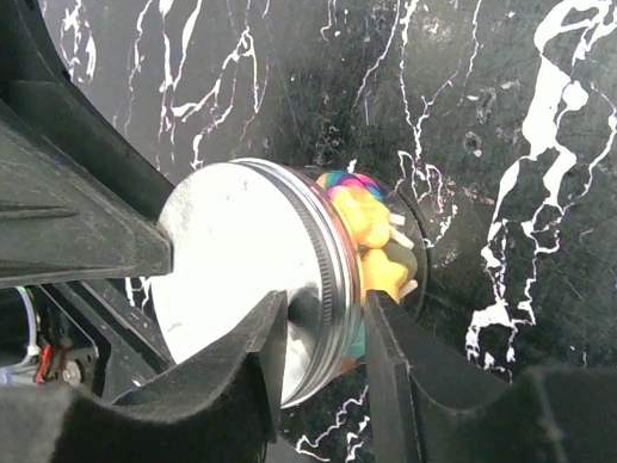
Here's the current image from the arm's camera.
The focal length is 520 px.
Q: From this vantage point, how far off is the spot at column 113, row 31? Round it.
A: 0.33 meters.
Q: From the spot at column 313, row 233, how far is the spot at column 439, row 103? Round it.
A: 0.08 meters.
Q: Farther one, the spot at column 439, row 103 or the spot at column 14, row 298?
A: The spot at column 14, row 298.
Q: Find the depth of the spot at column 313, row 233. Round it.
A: 0.15 meters.
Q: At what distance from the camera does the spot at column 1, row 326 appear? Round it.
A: 0.38 meters.
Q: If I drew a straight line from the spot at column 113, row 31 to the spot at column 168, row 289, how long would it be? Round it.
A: 0.21 meters.
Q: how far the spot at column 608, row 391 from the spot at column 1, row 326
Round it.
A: 0.42 meters.
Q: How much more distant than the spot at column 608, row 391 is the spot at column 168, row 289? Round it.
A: 0.16 meters.
